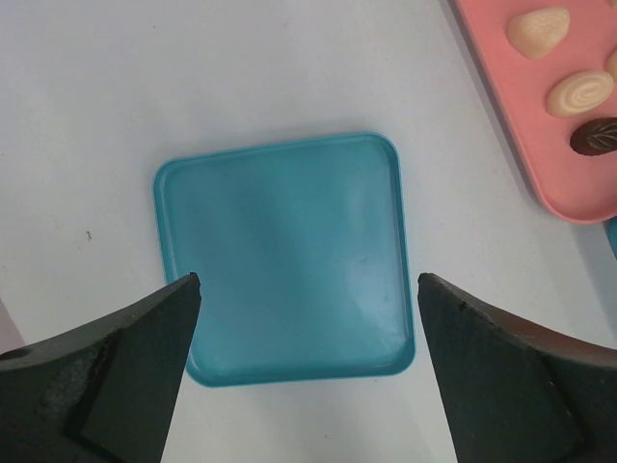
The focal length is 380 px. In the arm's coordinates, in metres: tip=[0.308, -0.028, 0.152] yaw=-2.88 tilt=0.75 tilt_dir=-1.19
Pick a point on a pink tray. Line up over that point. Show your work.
Pink tray: at (575, 185)
Where the gripper would land: (331, 232)
Offset right in the picture ≈ 0.173 m
Offset up in the picture ≈ 0.034 m
Picture right, in the arm's axes = (cos(yaw), sin(yaw)) = (cos(-2.88), sin(-2.88)) = (-0.966, -0.259)
Picture up, in the arm's axes = (-sin(yaw), cos(yaw)) = (0.259, -0.966)
Move = offset right × picture right + offset up × picture up = 0.173 × (-0.966, -0.259) + 0.034 × (0.259, -0.966) = (-0.158, -0.078) m
Target = tip + move = (0.308, -0.028) + (-0.158, -0.078) = (0.150, -0.106) m
Length of the move = √((-0.158)² + (-0.078)²) = 0.176 m
Lined up before moving (within 0.02 m)? 0.176 ≥ 0.02, so no
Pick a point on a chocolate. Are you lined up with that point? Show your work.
Chocolate: at (594, 139)
Where the gripper would land: (331, 232)
Offset right in the picture ≈ 0.176 m
Offset up in the picture ≈ 0.065 m
Picture right, in the arm's axes = (cos(yaw), sin(yaw)) = (cos(-2.88), sin(-2.88)) = (-0.966, -0.259)
Picture up, in the arm's axes = (-sin(yaw), cos(yaw)) = (0.259, -0.966)
Move = offset right × picture right + offset up × picture up = 0.176 × (-0.966, -0.259) + 0.065 × (0.259, -0.966) = (-0.153, -0.108) m
Target = tip + move = (0.308, -0.028) + (-0.153, -0.108) = (0.155, -0.136) m
Length of the move = √((-0.153)² + (-0.108)²) = 0.187 m
Lined up (within 0.02 m)? 0.187 ≥ 0.02, so no
